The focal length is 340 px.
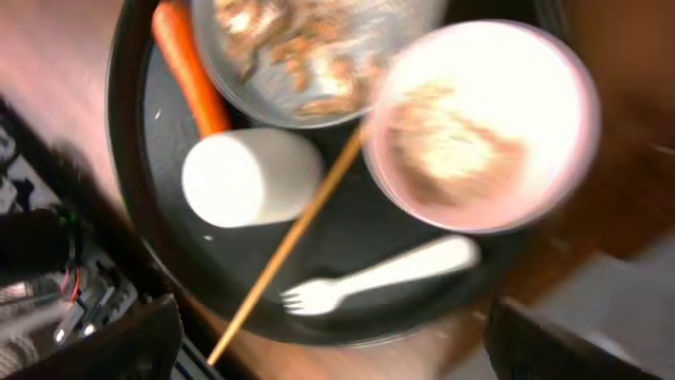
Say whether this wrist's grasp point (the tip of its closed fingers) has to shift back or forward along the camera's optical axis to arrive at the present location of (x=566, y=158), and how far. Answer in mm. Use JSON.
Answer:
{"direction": "forward", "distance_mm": 96}

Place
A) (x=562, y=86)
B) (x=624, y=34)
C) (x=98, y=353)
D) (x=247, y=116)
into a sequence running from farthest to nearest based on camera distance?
(x=247, y=116)
(x=624, y=34)
(x=562, y=86)
(x=98, y=353)

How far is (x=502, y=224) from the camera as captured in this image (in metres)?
0.206

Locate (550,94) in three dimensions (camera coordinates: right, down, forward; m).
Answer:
(0.123, -0.054, 0.193)

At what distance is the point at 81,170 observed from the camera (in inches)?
13.82

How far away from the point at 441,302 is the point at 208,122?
0.239 metres

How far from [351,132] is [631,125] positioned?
0.189 meters

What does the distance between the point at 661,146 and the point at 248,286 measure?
32.6 centimetres

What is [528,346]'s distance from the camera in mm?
76

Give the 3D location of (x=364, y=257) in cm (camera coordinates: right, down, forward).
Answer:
(2.4, 5.5, 27.7)

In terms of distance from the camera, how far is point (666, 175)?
0.221 metres

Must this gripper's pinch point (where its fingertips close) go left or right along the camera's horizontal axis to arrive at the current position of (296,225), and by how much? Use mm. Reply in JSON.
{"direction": "left", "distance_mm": 31}

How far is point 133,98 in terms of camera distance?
0.321m

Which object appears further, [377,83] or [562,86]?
[377,83]

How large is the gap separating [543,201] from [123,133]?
34.9cm

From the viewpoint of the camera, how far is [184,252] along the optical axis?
0.325 m

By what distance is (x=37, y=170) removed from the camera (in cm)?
34.2

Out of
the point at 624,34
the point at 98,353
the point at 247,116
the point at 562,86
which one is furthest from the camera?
the point at 247,116

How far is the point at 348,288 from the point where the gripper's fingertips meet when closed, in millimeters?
191

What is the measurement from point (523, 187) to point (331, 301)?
169 millimetres

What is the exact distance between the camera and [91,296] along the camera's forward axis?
326mm

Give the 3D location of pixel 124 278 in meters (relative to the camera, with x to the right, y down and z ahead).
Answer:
(-0.198, 0.084, 0.321)

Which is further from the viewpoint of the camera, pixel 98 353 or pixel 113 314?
pixel 113 314

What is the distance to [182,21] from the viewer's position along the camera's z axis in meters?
0.277

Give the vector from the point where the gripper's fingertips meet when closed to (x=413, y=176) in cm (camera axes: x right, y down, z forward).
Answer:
(5.6, -4.4, 14.5)

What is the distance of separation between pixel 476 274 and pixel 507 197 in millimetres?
70

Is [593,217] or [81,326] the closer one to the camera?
[593,217]
